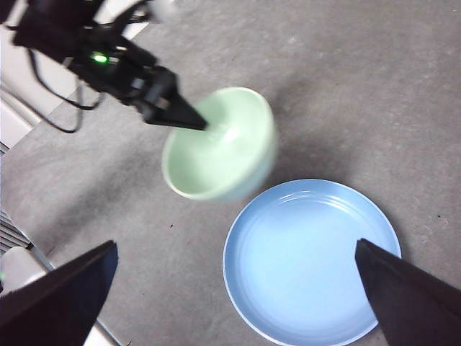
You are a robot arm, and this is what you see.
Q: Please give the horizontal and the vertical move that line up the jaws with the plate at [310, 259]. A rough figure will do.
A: Needs 0.09 m right and 0.17 m down to point at the plate at [310, 259].
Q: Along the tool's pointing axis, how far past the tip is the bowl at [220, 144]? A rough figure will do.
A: Approximately 0.31 m.
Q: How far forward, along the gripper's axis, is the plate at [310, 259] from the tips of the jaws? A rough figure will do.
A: Roughly 0.22 m ahead of the tips.
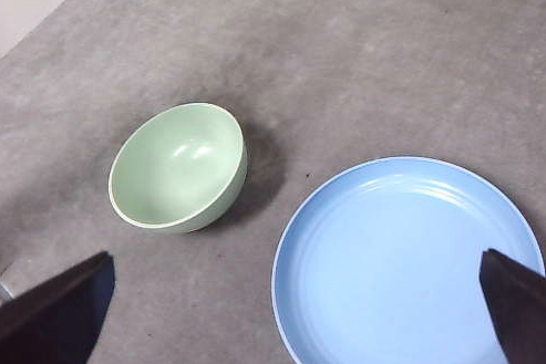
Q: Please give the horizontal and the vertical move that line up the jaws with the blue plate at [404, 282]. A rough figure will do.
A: Needs 0.08 m right and 0.17 m down to point at the blue plate at [404, 282].
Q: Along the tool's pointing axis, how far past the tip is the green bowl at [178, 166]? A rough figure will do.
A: Approximately 0.37 m.
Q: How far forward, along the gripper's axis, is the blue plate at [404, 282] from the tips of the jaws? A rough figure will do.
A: Roughly 0.22 m ahead of the tips.
